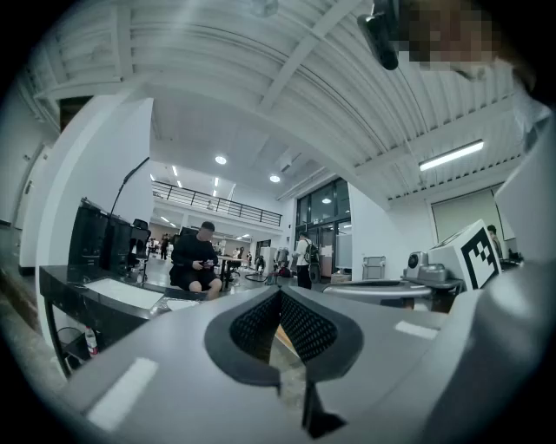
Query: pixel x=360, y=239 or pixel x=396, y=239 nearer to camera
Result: pixel x=396, y=239
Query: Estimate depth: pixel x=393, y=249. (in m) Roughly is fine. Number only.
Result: 2.2
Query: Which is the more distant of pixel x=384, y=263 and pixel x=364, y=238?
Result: pixel x=364, y=238
